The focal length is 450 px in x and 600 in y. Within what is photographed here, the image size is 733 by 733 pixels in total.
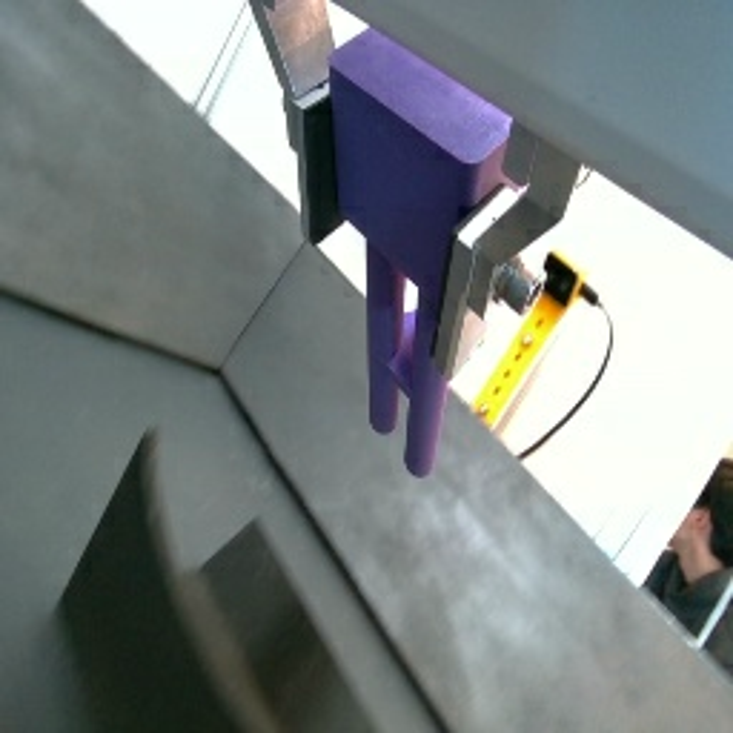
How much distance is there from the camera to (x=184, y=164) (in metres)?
0.463

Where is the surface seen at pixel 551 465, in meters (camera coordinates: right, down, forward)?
(0.230, 0.085, 0.532)

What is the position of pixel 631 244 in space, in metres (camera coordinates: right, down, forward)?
(0.329, -0.113, 0.535)

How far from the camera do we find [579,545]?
0.411 m

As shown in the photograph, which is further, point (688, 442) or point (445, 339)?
point (688, 442)

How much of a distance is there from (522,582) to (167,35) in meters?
0.959

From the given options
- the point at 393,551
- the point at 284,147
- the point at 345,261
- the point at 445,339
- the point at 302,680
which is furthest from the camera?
the point at 284,147

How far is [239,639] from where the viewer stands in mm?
244

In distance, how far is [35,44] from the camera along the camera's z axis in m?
0.346

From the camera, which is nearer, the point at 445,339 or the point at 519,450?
the point at 445,339

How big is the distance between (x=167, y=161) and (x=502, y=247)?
42.8 cm

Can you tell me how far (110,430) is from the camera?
30.5 centimetres

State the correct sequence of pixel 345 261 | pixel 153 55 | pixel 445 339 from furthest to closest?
1. pixel 153 55
2. pixel 345 261
3. pixel 445 339

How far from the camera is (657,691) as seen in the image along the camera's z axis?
34.9cm

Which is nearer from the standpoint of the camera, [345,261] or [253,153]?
[345,261]

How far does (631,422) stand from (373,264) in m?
0.452

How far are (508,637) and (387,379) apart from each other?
0.251 metres

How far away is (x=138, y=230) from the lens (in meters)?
0.413

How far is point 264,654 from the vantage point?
24.0 cm

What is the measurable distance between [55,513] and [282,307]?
35.2cm

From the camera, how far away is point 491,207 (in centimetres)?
10.9

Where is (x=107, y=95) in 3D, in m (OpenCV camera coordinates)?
(-0.222, -0.183, 0.394)

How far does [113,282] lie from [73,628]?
258 mm
